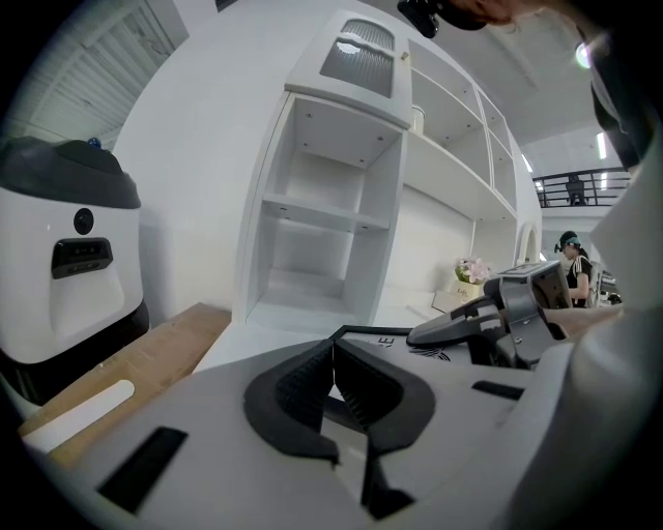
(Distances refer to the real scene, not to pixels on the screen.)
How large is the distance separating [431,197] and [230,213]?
80.6 cm

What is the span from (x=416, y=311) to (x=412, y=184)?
49.4 cm

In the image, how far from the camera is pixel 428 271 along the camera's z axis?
636 mm

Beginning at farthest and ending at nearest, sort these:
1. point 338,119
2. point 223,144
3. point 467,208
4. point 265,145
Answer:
point 467,208
point 223,144
point 338,119
point 265,145

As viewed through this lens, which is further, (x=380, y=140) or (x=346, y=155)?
(x=346, y=155)

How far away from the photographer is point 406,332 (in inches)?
7.30

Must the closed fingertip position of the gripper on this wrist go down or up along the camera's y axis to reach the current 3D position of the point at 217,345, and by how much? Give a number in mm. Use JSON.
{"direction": "down", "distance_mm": 72}

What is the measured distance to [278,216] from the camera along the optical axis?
42.5 centimetres

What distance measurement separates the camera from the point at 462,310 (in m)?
0.129

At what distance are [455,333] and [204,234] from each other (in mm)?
682

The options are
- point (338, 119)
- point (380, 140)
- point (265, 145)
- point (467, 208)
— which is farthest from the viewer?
point (467, 208)

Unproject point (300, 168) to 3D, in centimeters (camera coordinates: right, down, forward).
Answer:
(-10.4, -33.4, 48.4)

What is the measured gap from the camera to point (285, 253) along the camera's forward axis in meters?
0.517

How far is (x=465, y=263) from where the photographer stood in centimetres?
51.6

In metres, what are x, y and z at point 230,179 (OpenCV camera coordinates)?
(-0.350, -0.298, 0.450)

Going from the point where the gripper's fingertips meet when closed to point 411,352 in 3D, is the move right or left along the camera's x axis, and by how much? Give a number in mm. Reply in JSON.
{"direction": "right", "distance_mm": 81}

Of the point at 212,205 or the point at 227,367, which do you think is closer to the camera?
the point at 227,367

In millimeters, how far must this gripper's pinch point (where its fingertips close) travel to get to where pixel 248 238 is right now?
232

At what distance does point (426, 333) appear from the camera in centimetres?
14.7

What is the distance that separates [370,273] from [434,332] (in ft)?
0.725

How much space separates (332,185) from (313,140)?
0.544 feet

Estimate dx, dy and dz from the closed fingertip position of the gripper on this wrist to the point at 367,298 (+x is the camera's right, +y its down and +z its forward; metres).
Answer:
(0.075, 0.024, 0.239)

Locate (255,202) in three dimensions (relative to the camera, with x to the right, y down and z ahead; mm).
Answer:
(-132, -109, 247)

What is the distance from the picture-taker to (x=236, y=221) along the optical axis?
18.64 inches

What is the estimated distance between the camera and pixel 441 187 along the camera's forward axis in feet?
1.584

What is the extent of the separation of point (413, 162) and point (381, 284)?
0.391 m

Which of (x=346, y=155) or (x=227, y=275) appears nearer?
(x=346, y=155)
